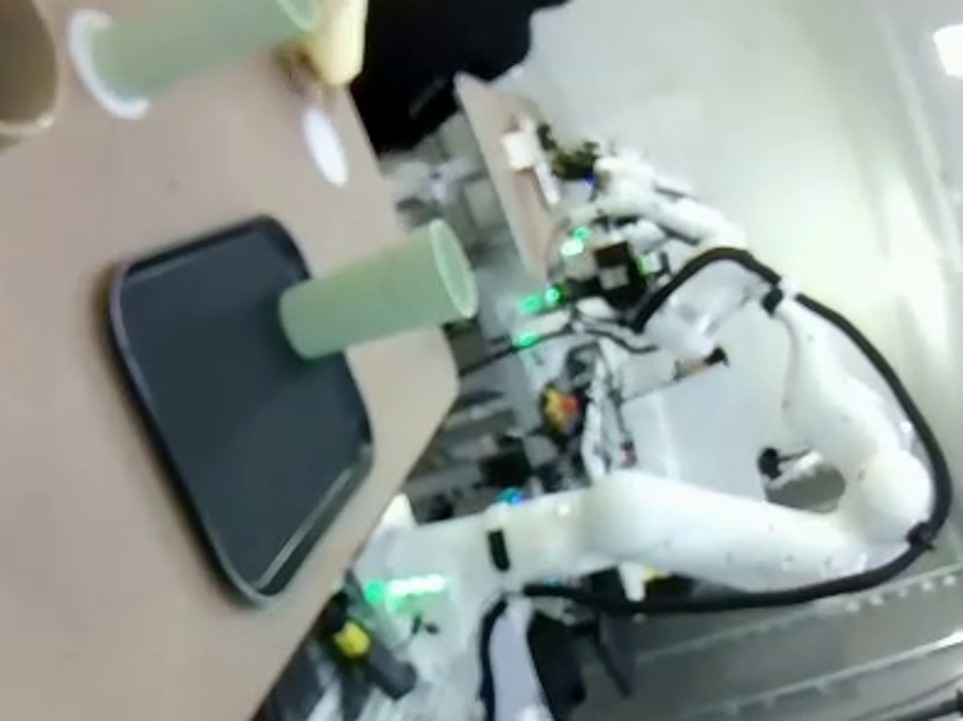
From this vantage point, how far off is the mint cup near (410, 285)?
29.1 inches
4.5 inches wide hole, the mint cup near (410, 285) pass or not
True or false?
true
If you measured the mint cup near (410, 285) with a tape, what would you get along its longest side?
6.9 inches
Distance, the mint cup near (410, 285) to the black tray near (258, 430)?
7.0 inches
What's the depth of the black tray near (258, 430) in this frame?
27.7 inches
